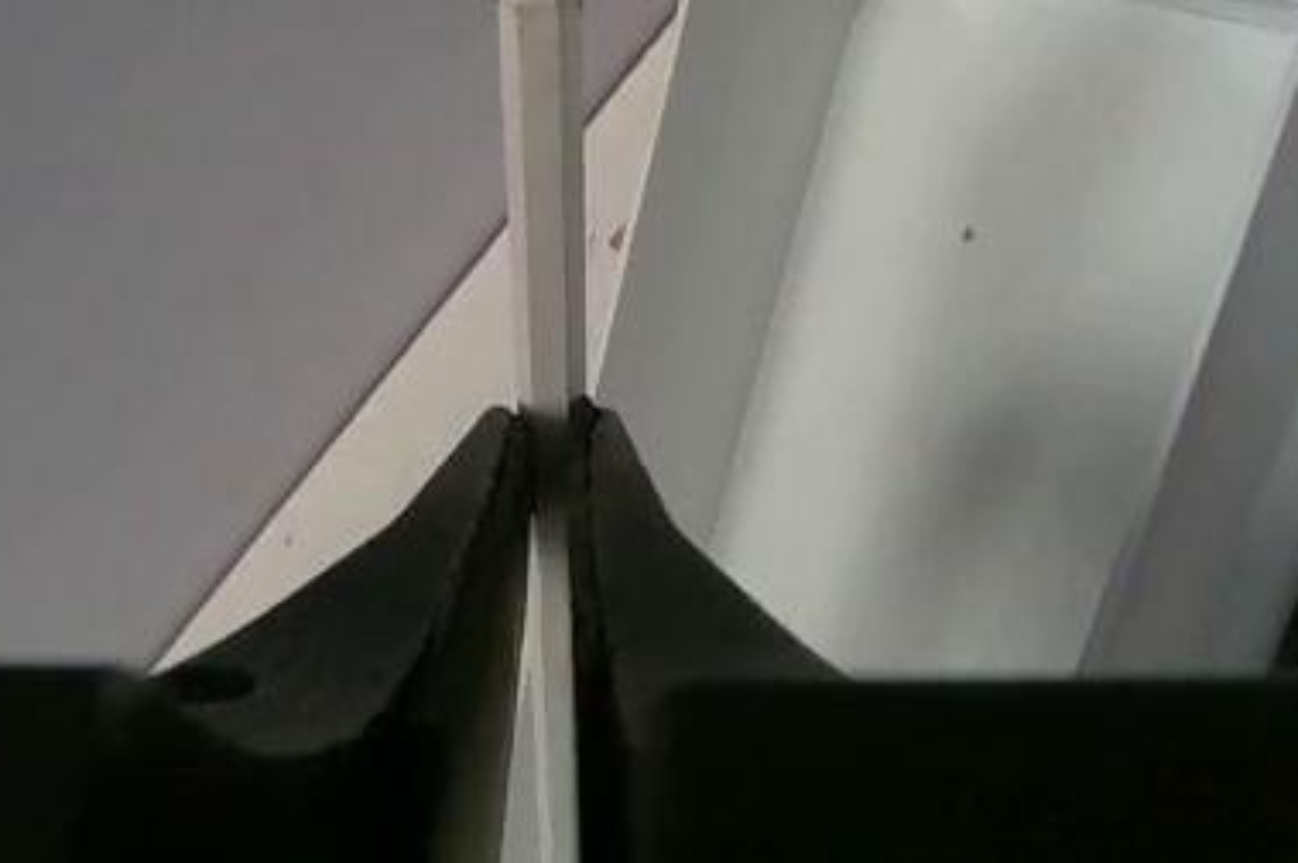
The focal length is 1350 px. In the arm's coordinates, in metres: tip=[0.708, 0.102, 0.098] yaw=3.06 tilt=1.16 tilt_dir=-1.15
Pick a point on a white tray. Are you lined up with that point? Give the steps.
White tray: at (1039, 275)
Spot straight below the gripper: (923, 425)
Gap right in the image ≈ 0.018 m
Gap up in the image ≈ 0.021 m
Image right, in the arm's axes = (cos(yaw), sin(yaw)) = (cos(3.06), sin(3.06)) = (-0.997, 0.082)
Image up, in the arm's axes = (-sin(yaw), cos(yaw)) = (-0.082, -0.997)
Move = gap right × image right + gap up × image up = 0.018 × (-0.997, 0.082) + 0.021 × (-0.082, -0.997) = (-0.020, -0.019) m
Target = tip + move = (0.708, 0.102) + (-0.020, -0.019) = (0.688, 0.083) m
Distance to move = √((-0.020)² + (-0.019)²) = 0.028 m
Lined up (within 0.02 m)? 0.028 ≥ 0.02, so no
